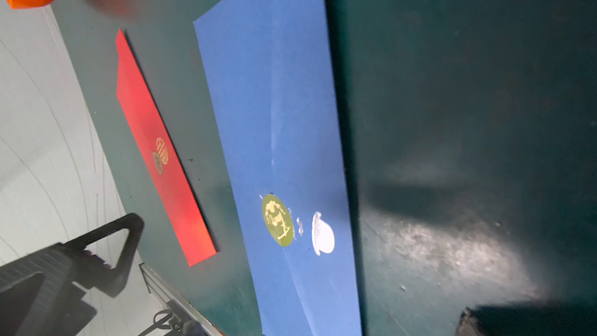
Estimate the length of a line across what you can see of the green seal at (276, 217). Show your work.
Real span ~ 3.1 cm
Endpoints: (268, 194), (287, 245)
Span in pixels = sqrt((287 - 268)**2 + (245 - 194)**2) = 54 px
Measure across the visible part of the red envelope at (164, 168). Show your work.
Real span ~ 22.1 cm
Endpoints: (119, 60), (203, 259)
Span in pixels = sqrt((203 - 119)**2 + (259 - 60)**2) = 216 px
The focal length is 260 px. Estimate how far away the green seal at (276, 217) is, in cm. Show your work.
Distance = focal length * real span / span in pixels = 260 * 3.1 / 54 = 14.9 cm
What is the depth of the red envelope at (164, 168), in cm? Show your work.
Distance = focal length * real span / span in pixels = 260 * 22.1 / 216 = 26.6 cm
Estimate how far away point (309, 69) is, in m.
0.11
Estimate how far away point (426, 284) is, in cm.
10.1
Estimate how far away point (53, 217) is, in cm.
51.1
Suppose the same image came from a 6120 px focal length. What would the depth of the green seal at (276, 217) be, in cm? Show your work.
Distance = focal length * real span / span in pixels = 6120 * 3.1 / 54 = 351.3 cm
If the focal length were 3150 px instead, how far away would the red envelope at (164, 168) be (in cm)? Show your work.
Distance = focal length * real span / span in pixels = 3150 * 22.1 / 216 = 322.3 cm
